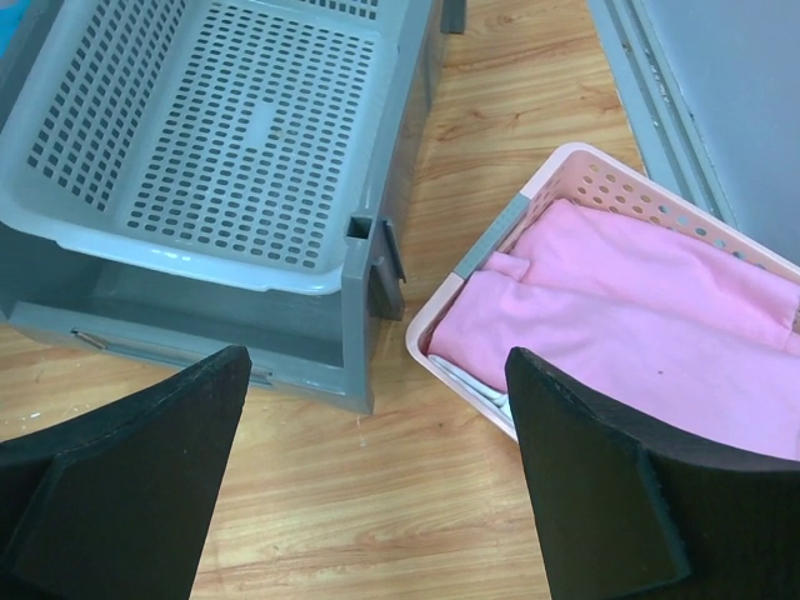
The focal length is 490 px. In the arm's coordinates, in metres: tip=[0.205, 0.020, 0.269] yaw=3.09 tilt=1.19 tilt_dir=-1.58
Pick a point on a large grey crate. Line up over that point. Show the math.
Large grey crate: at (65, 296)
Going straight down, the gripper lands at: (417, 423)
Gap right in the image: about -0.291 m
Gap up in the image: about 0.098 m
Image right, in the arm's axes = (cos(yaw), sin(yaw)) = (cos(3.09), sin(3.09)) = (-0.999, 0.052)
Image up, in the arm's axes = (-sin(yaw), cos(yaw)) = (-0.052, -0.999)
Move = gap right * image right + gap up * image up = -0.291 * (-0.999, 0.052) + 0.098 * (-0.052, -0.999) = (0.286, -0.113) m
Goal = tip + move = (0.205, 0.020) + (0.286, -0.113) = (0.491, -0.093) m
Distance to move = sqrt(0.286^2 + (-0.113)^2) = 0.308 m
Lined up already (within 0.02 m)? 0.308 >= 0.02, so no
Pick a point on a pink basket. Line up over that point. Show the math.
Pink basket: at (579, 174)
Going straight down, the gripper lands at: (417, 423)
Gap right in the image: about 0.134 m
Gap up in the image: about 0.187 m
Image right, in the arm's axes = (cos(yaw), sin(yaw)) = (cos(3.09), sin(3.09)) = (-0.999, 0.052)
Image up, in the arm's axes = (-sin(yaw), cos(yaw)) = (-0.052, -0.999)
Move = gap right * image right + gap up * image up = 0.134 * (-0.999, 0.052) + 0.187 * (-0.052, -0.999) = (-0.144, -0.180) m
Goal = tip + move = (0.205, 0.020) + (-0.144, -0.180) = (0.061, -0.160) m
Distance to move = sqrt((-0.144)^2 + (-0.180)^2) = 0.231 m
Lined up already (within 0.02 m)? 0.231 >= 0.02, so no
